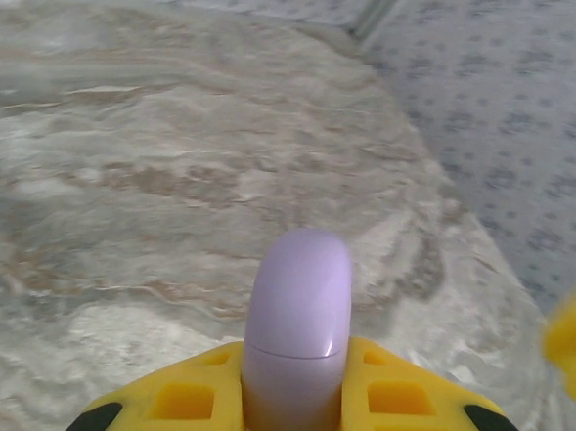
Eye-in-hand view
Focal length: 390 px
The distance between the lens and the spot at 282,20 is 22.3 in.
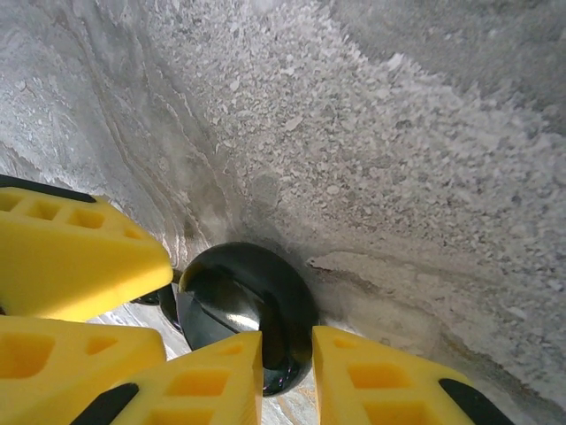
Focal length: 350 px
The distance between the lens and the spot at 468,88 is 2.6 in.
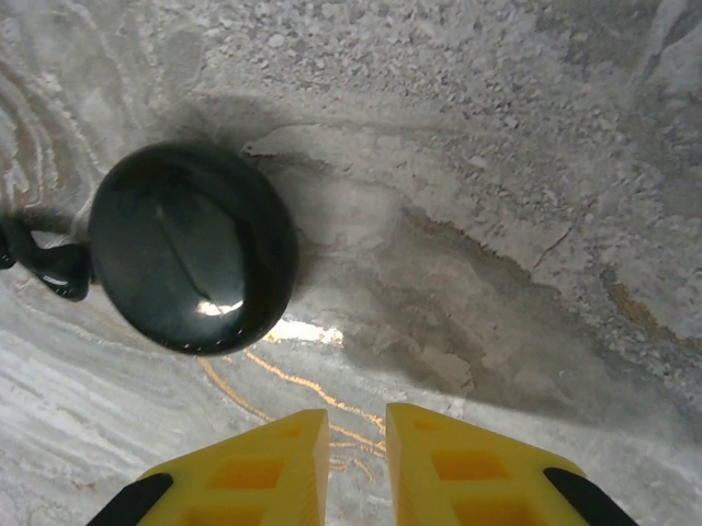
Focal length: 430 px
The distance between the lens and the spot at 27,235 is 4.7 in.
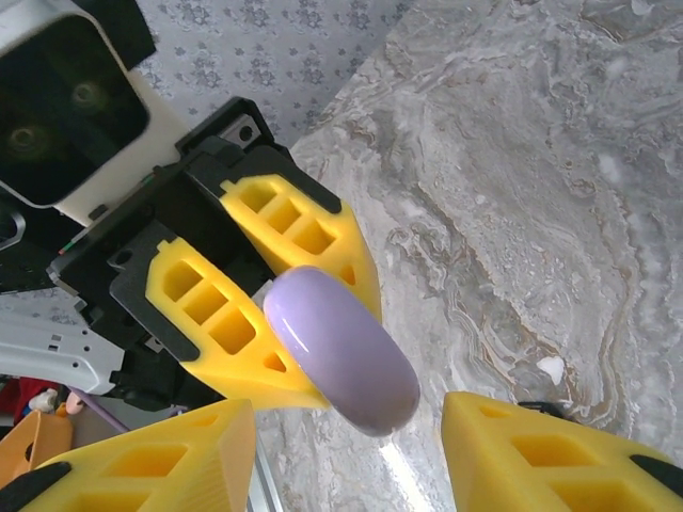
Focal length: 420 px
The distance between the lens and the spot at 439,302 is 16.1 in.
